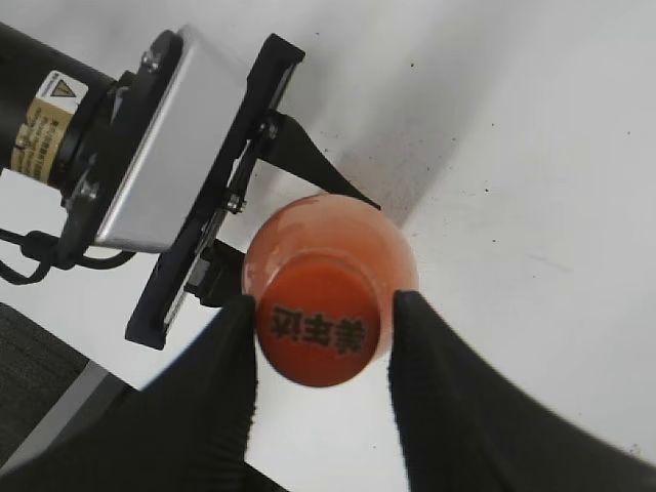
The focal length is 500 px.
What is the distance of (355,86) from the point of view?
0.34 m

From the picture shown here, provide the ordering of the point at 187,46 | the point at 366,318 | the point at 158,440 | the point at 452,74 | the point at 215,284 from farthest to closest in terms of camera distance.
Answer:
the point at 452,74 > the point at 215,284 > the point at 187,46 > the point at 366,318 > the point at 158,440

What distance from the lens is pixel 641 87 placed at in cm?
32.8

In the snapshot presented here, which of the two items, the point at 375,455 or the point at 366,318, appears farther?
the point at 375,455

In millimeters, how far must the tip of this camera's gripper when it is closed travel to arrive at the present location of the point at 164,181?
73

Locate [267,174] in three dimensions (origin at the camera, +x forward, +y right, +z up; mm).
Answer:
(348, -44, 36)

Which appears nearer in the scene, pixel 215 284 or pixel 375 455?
pixel 215 284

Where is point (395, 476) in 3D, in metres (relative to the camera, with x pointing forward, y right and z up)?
(0.358, 0.046, -0.176)

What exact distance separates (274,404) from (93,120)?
237 mm

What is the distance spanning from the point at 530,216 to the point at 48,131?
283 mm

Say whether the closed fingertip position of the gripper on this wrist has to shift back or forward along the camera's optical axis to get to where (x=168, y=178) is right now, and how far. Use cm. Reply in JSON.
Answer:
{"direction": "forward", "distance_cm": 3.6}

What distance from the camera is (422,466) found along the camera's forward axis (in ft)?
0.30

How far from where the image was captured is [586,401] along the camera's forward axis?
0.34 m

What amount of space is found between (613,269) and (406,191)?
14.6 cm

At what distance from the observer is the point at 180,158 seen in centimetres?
15.7

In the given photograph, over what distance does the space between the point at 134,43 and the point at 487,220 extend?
271mm

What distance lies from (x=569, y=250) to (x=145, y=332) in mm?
269

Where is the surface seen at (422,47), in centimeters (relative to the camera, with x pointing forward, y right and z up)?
(33.6, 6.1, 11.9)

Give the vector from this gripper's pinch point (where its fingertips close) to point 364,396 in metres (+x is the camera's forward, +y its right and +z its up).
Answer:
(0.234, 0.025, -0.094)

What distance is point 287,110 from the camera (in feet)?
1.14

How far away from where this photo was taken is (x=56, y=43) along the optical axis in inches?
14.02

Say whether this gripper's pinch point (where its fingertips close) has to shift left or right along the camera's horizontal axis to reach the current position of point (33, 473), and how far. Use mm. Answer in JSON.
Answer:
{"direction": "left", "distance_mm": 34}

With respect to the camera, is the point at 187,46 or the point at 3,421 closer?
the point at 187,46

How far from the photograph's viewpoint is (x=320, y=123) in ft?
1.13

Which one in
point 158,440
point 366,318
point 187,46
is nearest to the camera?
point 158,440

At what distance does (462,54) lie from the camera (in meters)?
0.33

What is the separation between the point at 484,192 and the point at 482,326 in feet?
0.30
